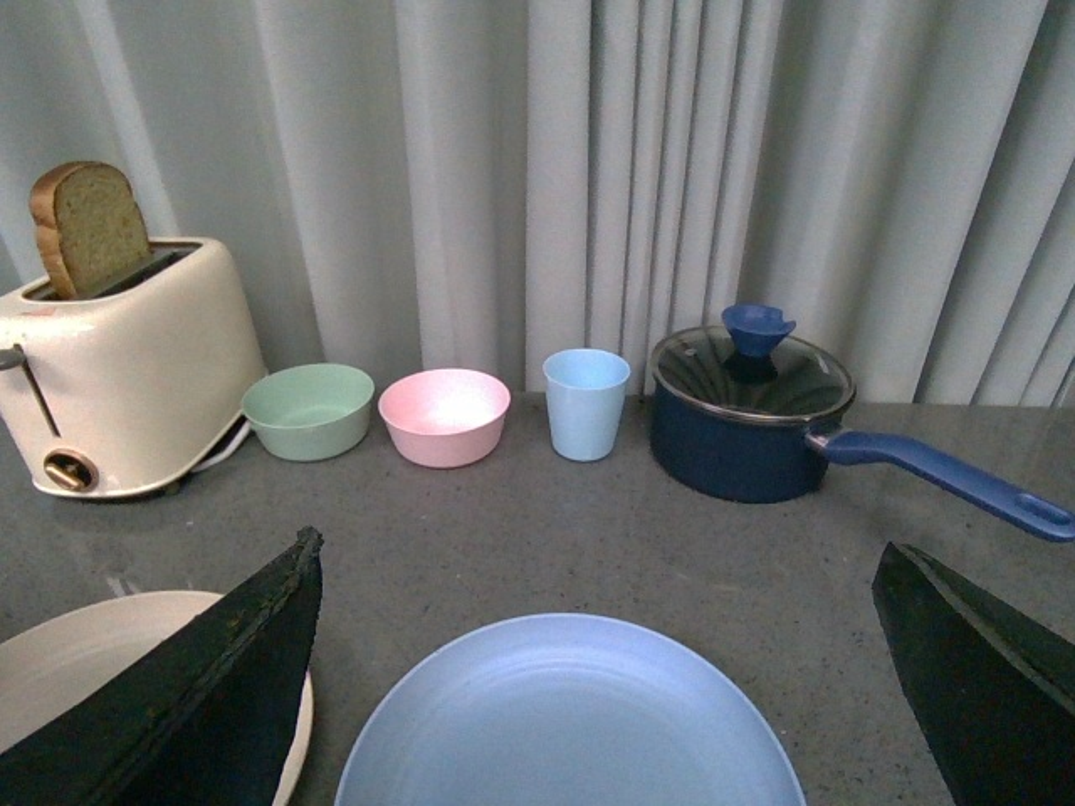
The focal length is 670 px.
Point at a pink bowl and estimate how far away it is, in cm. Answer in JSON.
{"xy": [442, 415], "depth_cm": 64.3}
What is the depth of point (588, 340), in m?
0.674
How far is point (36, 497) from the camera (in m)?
0.548
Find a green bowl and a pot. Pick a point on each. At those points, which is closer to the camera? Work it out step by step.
Green bowl: pixel (330, 393), depth ~ 66.1 cm
Pot: pixel (751, 402), depth ~ 51.8 cm
Comparison: 51.8 < 66.1
Answer: pot
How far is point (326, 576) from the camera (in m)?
0.475
